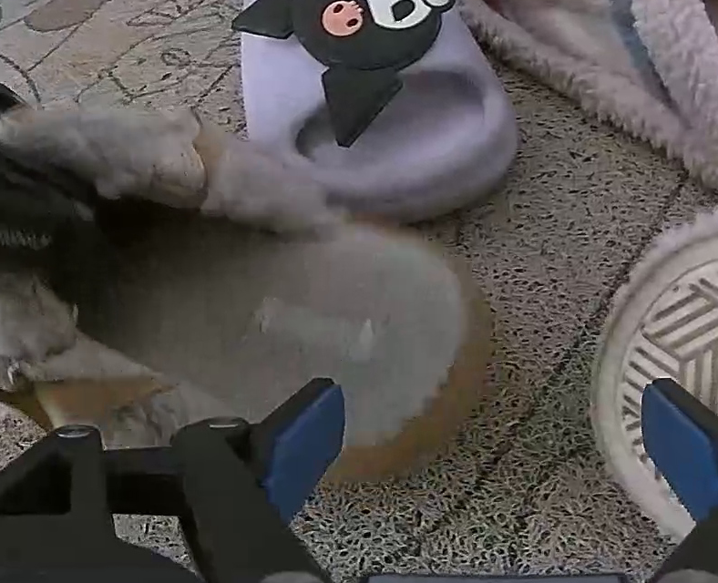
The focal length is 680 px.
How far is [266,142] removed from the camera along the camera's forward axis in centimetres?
26.5

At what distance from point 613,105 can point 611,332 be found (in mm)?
127

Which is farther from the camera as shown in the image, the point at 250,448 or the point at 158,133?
the point at 158,133

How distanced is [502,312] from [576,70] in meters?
0.110

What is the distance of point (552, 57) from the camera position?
27.0 cm

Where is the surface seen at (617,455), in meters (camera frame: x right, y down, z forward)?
(0.067, 0.045, 0.169)

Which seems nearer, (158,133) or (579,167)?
(158,133)

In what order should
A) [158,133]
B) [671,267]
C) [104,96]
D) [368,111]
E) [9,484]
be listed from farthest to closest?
[104,96] > [368,111] > [158,133] > [671,267] > [9,484]

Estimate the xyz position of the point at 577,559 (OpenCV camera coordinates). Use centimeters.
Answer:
(6.3, 8.3, 18.8)

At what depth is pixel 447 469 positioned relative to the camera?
213 millimetres

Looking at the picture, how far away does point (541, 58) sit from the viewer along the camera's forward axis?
0.274m

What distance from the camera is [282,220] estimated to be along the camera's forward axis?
0.716ft

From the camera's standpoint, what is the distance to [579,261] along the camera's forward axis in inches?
9.55

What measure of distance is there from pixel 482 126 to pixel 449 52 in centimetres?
3.1

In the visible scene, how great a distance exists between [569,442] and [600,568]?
0.142ft

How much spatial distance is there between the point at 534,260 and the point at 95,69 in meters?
0.286

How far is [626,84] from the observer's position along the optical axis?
25.0cm

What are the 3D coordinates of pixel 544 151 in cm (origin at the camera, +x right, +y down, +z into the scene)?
(7.7, -5.8, 27.3)

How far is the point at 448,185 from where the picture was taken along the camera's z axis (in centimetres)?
23.5

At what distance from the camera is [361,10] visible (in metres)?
0.239

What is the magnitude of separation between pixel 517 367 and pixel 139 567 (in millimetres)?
181

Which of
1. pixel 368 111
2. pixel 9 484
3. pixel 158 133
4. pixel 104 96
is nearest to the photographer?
pixel 9 484

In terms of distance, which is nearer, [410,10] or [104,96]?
[410,10]
